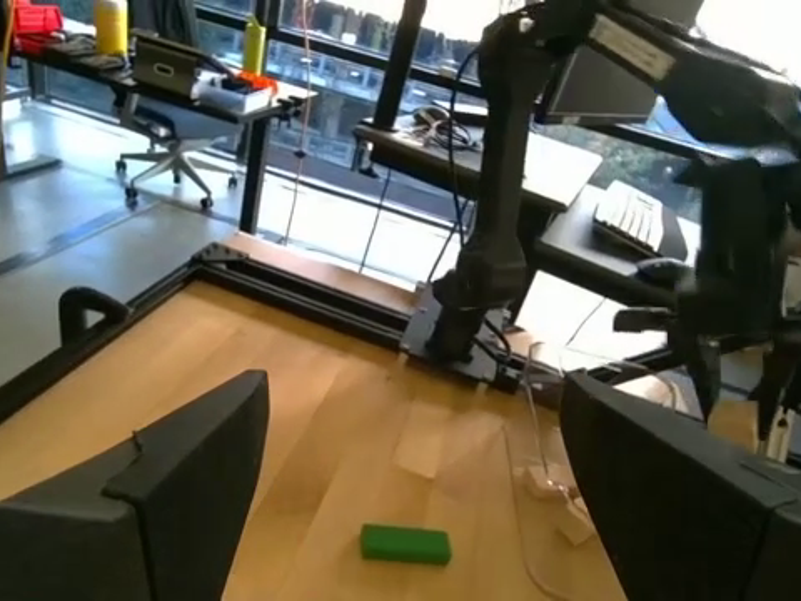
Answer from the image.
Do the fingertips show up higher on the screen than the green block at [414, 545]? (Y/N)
Y
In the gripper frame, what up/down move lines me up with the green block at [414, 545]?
down by 293 mm
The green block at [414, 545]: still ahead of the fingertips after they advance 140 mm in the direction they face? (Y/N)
Y
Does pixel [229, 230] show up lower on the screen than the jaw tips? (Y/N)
N
